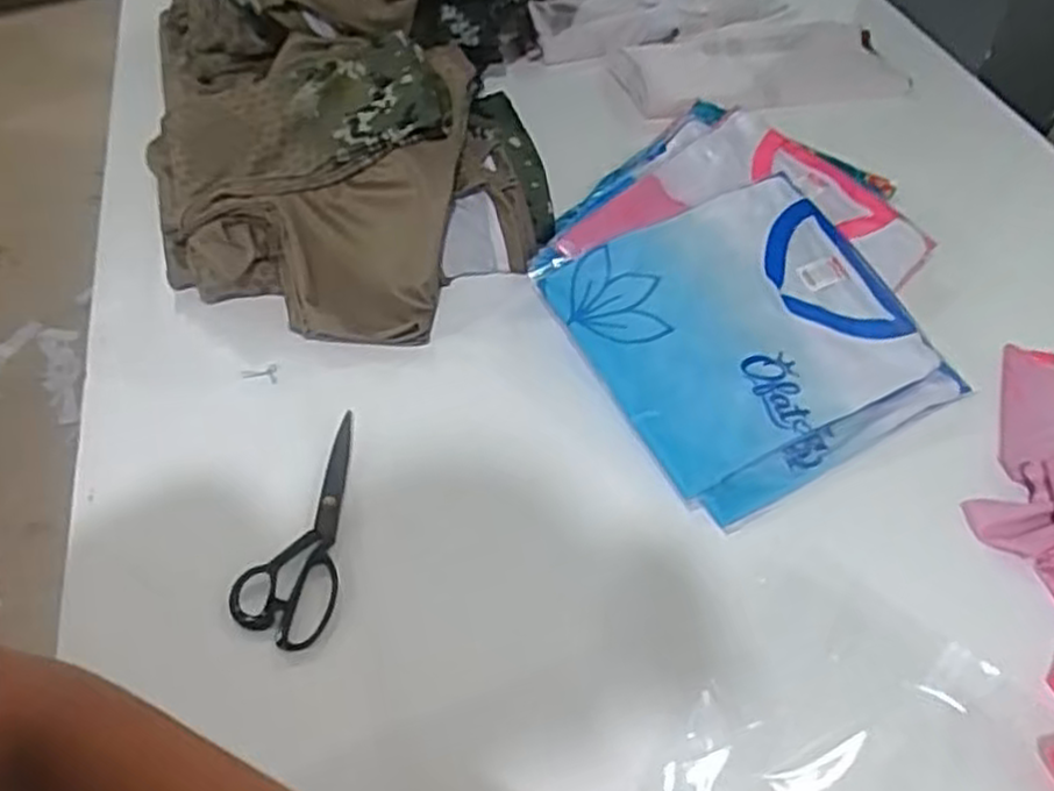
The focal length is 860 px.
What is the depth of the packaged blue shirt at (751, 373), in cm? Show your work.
Edges: (667, 220), (838, 466)
Real size: about 28.7 cm
Size in pixels = sqrt((838 - 667)^2 + (466 - 220)^2) = 300 px
Distance from the camera = focal length * real size / size in pixels = 860 * 28.7 / 300 = 82.3 cm
